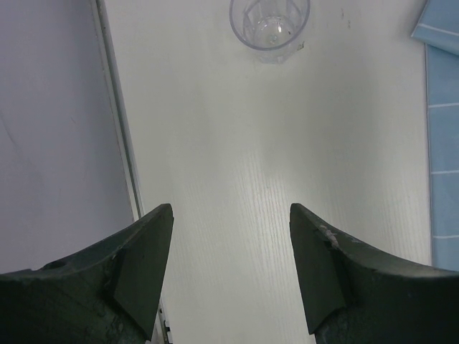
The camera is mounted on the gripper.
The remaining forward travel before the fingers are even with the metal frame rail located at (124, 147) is 24.7 cm.
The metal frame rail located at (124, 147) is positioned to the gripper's left.
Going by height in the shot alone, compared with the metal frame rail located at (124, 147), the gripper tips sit lower.
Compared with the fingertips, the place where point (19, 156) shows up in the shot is higher.
